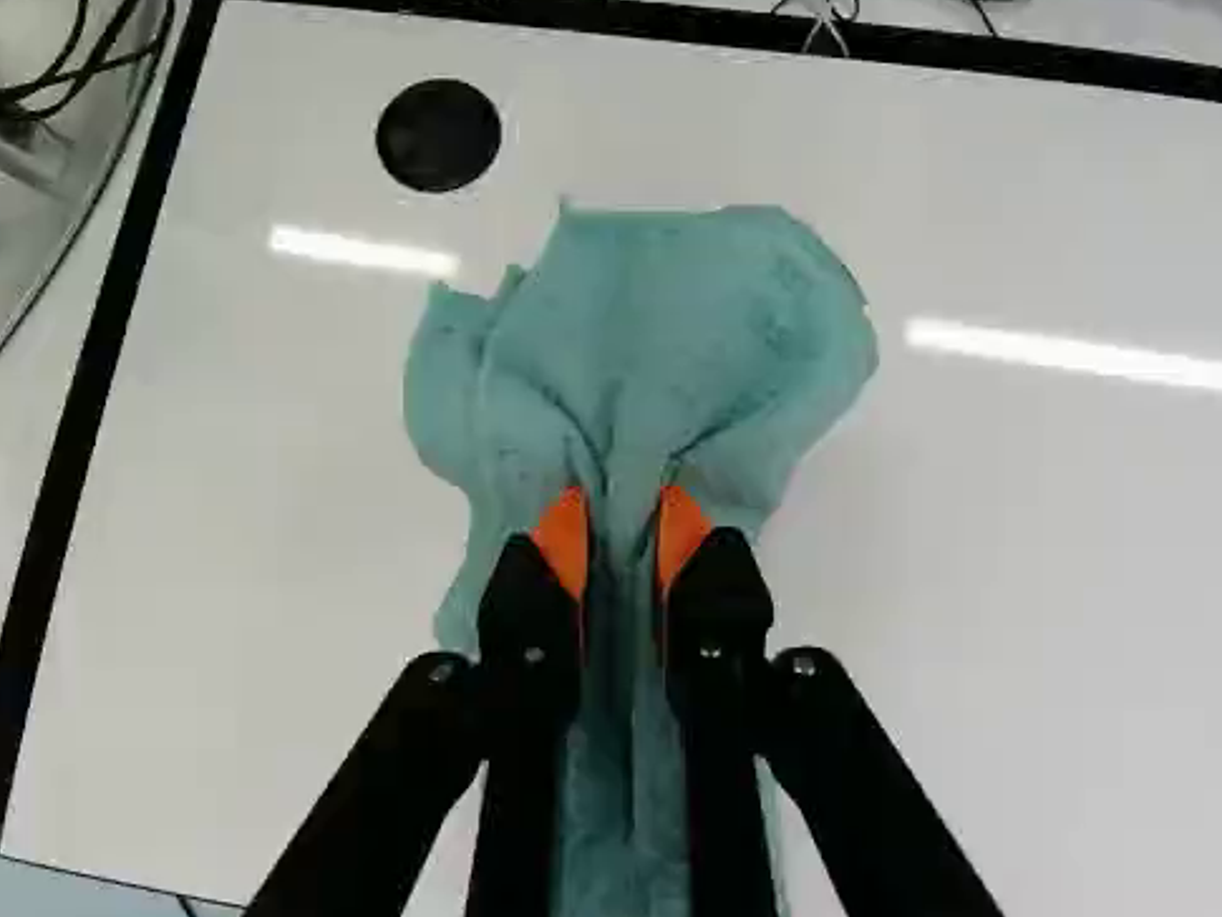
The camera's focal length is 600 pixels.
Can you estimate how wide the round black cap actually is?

Maybe 89 millimetres.

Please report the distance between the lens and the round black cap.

424 millimetres.

